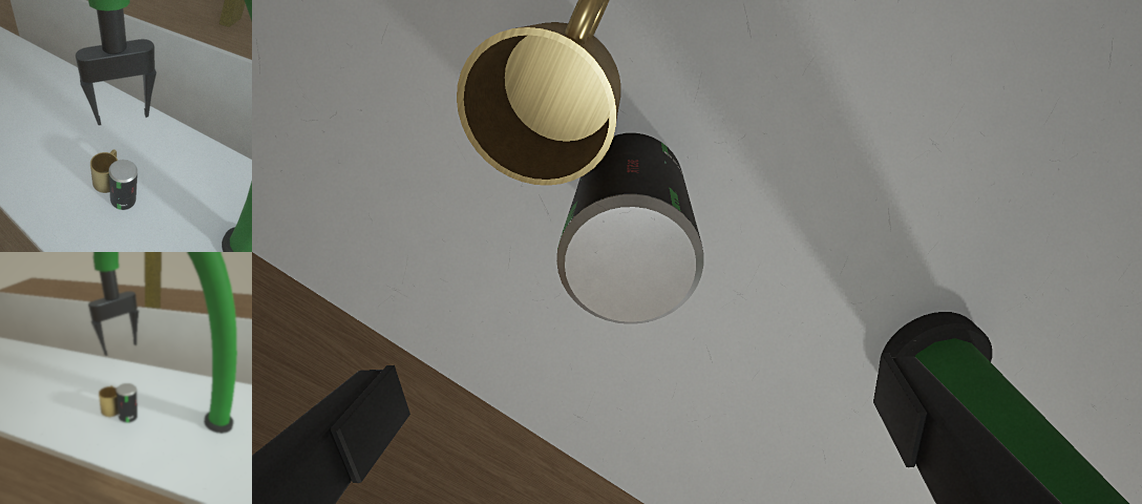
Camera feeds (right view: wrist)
Q1. Looking at this photo, what's the depth of the can @ (631, 235)?
(A) 0.367 m
(B) 0.211 m
A1. B

Q2. Along the viewing direction, how far away is the point at (781, 96)?
(A) 0.147 m
(B) 0.312 m
A2. B

Q3. How far do you reckon the can @ (631, 235) is from the mug @ (542, 97)?
(A) 0.280 m
(B) 0.194 m
(C) 0.404 m
(D) 0.135 m
A3. D

Q4. Which of the two, the mug @ (542, 97) or the point at (526, 402), is further from the camera?
(A) the point at (526, 402)
(B) the mug @ (542, 97)
A4. A

